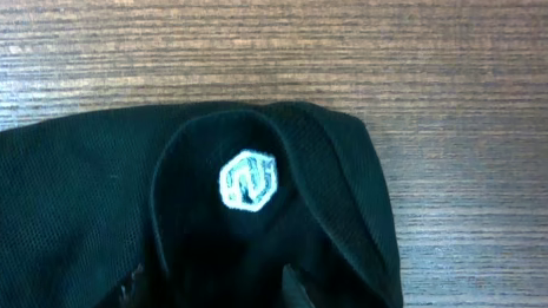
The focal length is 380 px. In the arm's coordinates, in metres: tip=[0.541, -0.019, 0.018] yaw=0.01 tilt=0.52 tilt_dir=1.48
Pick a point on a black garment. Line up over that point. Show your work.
Black garment: at (15, 224)
Where the gripper would land: (221, 264)
Error right in the image ≈ -0.060 m
Error up in the image ≈ 0.013 m
Image right, in the arm's axes = (cos(yaw), sin(yaw)) = (cos(0.01), sin(0.01)) = (1.000, 0.010)
Image up, in the arm's axes = (-sin(yaw), cos(yaw)) = (-0.010, 1.000)
Move = error right × image right + error up × image up = -0.060 × (1.000, 0.010) + 0.013 × (-0.010, 1.000) = (-0.060, 0.012) m
New position = tip + move = (0.541, -0.019) + (-0.060, 0.012) = (0.481, -0.007) m
Length of the move = √((-0.060)² + 0.012²) = 0.061 m
Lined up before moving (within 0.02 m)? 0.061 ≥ 0.02, so no
